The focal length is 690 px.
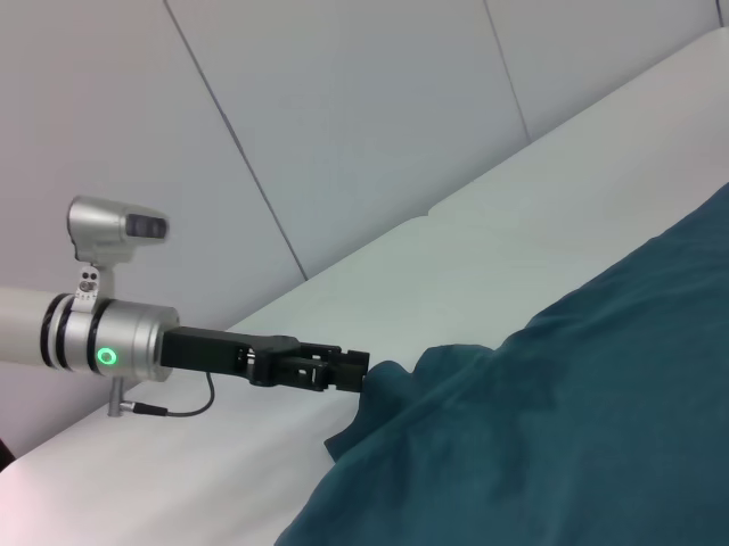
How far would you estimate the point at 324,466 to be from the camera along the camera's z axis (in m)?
0.527

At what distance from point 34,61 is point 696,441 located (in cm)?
70.2

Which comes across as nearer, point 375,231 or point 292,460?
point 292,460

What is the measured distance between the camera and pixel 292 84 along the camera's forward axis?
33.18 inches

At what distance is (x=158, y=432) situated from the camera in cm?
69.9

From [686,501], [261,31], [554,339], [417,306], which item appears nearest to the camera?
[686,501]

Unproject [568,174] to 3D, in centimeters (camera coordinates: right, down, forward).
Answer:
(23.7, -12.2, 82.9)

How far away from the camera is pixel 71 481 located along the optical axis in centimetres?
68.7

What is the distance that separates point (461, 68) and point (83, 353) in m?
0.644

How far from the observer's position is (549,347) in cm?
52.5

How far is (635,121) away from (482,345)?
1.538 feet

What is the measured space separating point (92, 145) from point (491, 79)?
0.524 m

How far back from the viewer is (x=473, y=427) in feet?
1.571

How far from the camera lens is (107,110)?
2.510 ft

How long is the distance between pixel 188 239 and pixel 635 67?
0.710 meters

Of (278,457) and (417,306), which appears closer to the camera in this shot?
(278,457)

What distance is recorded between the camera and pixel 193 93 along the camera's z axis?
79.7cm

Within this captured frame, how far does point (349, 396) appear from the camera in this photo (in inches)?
23.63

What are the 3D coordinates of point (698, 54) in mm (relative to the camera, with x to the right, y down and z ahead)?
(476, -323, 1013)

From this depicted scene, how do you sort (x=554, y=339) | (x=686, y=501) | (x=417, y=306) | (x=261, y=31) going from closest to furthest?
(x=686, y=501) → (x=554, y=339) → (x=417, y=306) → (x=261, y=31)

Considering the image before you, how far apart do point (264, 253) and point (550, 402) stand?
50.4 cm

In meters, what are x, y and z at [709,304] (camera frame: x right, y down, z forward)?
(0.241, 0.020, 0.496)
